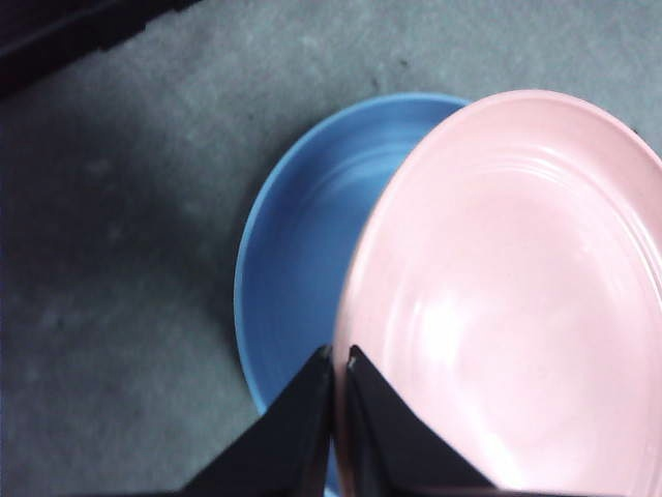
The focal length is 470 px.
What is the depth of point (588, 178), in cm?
17.8
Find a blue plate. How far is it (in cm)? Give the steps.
Location: (318, 196)
Opposite edges: (241, 361), (392, 95)
Size in the image = √((392 - 241)² + (361 - 95)²) = 306 px
Actual size ≈ 13.9 cm
Distance from the camera = focal length × actual size / size in the image = 470 × 13.9 / 306 = 21.3 cm
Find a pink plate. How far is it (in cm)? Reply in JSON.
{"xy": [502, 294], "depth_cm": 14.9}
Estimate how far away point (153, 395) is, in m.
0.20
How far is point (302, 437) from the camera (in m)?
0.08
